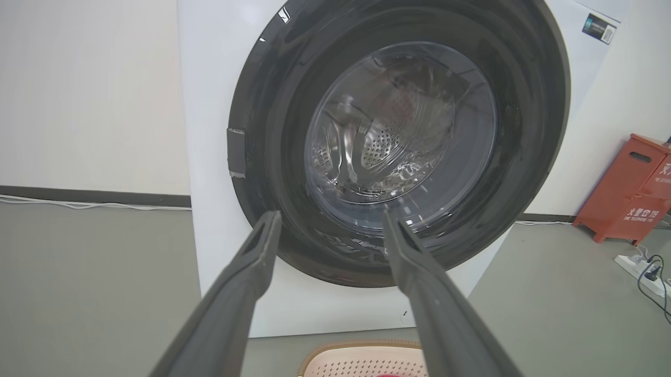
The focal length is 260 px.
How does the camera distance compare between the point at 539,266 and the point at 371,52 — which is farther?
the point at 539,266

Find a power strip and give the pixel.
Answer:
(642,267)

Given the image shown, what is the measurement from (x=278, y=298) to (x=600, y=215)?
1.42 m

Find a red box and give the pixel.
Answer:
(626,194)

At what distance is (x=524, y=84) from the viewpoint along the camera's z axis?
33.9 centimetres

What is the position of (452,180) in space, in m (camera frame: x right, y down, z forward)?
(0.212, -0.002, 0.454)

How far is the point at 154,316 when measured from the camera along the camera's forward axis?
1.760 feet

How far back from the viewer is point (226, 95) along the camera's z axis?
294mm

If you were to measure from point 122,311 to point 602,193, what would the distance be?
1.77 m

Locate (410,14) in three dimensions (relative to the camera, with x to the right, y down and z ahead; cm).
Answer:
(8.5, -18.6, 27.7)

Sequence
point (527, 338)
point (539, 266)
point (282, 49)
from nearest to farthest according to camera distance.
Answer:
1. point (282, 49)
2. point (527, 338)
3. point (539, 266)

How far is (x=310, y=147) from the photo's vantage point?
0.36m

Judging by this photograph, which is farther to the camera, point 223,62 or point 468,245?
point 468,245

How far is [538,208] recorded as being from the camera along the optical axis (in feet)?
3.62

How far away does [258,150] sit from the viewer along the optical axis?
312mm

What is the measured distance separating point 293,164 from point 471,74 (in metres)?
0.28

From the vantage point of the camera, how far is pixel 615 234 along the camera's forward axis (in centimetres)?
106.0

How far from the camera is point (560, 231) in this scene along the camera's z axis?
42.53 inches

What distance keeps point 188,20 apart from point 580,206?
5.324ft
